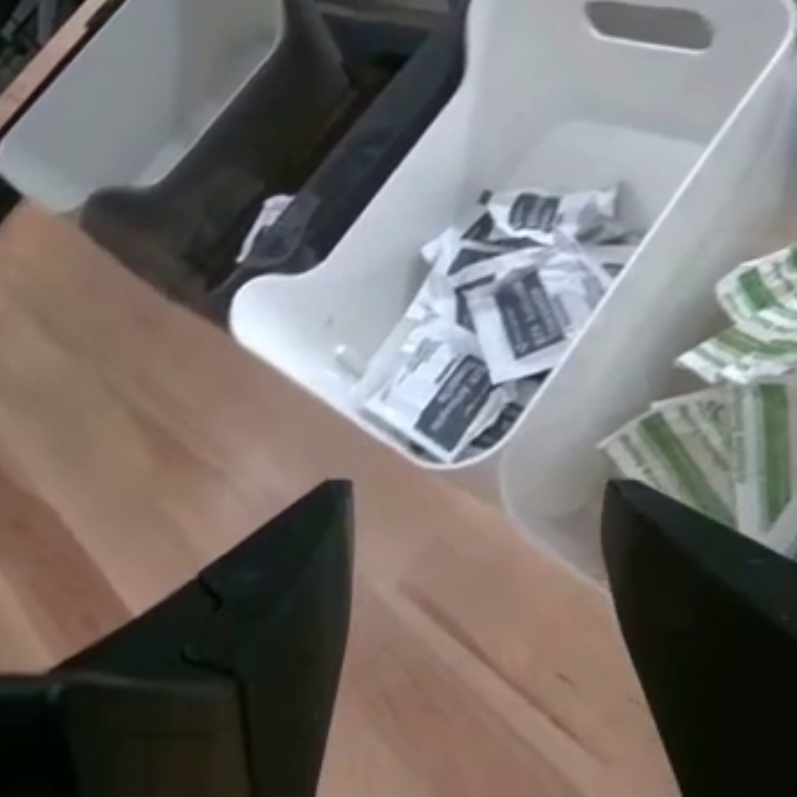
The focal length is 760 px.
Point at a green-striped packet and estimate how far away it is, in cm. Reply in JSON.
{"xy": [669, 448], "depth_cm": 22.9}
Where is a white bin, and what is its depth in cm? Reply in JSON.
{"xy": [581, 110], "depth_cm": 34.9}
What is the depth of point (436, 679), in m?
0.27
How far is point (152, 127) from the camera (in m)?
0.52
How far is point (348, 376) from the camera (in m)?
0.33
